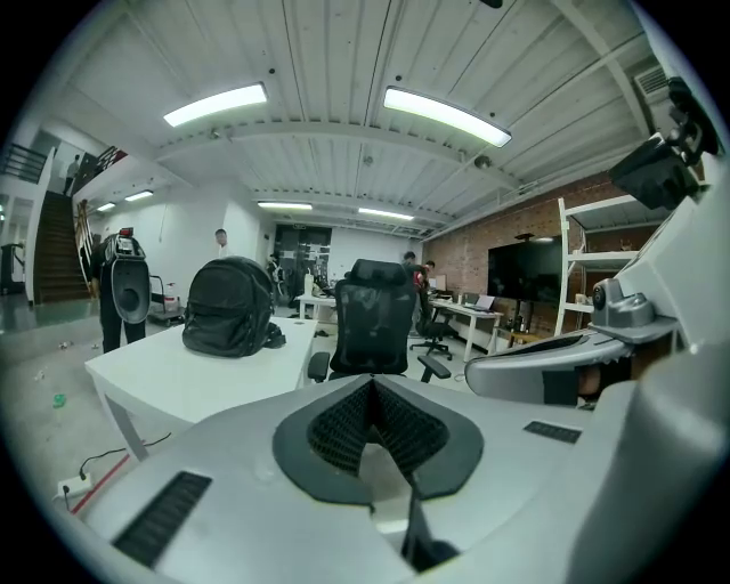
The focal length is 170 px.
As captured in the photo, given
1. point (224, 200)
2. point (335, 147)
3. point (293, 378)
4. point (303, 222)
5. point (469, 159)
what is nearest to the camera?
point (293, 378)

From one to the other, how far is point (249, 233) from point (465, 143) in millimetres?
4590

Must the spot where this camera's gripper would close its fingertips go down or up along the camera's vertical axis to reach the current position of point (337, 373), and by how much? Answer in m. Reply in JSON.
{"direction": "down", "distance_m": 0.447}

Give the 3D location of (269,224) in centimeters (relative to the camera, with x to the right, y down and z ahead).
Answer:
(-294.3, -202.3, 454.0)

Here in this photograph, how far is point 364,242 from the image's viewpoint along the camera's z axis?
502.5cm

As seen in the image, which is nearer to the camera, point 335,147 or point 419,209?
point 335,147

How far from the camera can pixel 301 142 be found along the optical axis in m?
1.896

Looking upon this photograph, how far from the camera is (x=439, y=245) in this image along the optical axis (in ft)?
14.988

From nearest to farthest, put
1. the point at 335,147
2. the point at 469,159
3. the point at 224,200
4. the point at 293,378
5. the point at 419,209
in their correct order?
the point at 293,378, the point at 469,159, the point at 335,147, the point at 224,200, the point at 419,209

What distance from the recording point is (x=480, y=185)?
2395mm

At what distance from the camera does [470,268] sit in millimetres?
3271

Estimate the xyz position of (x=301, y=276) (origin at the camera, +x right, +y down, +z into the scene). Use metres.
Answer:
(-1.972, -0.452, 4.881)

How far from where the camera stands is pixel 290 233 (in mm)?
4799

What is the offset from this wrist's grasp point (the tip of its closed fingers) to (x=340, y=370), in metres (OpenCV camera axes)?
(-0.182, 0.432, 0.897)

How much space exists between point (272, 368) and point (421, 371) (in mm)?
1980

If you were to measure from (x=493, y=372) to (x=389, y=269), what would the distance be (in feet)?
3.313

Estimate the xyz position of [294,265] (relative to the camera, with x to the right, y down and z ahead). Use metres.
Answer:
(-2.193, -0.796, 4.868)

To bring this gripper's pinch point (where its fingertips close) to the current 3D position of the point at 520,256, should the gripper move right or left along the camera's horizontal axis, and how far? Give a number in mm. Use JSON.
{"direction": "right", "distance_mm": 1912}

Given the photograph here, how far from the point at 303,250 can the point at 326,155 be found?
10.055ft

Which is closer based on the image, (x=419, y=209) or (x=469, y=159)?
(x=469, y=159)

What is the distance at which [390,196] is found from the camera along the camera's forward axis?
3.440 metres

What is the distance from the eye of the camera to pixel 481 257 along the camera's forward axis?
294.7 centimetres

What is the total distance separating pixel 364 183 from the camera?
298.7 centimetres

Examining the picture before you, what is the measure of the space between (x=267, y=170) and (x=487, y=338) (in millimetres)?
4917

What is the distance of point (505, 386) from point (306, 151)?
3163mm

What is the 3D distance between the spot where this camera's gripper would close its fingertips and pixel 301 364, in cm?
43.0

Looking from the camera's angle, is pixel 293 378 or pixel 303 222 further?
pixel 303 222
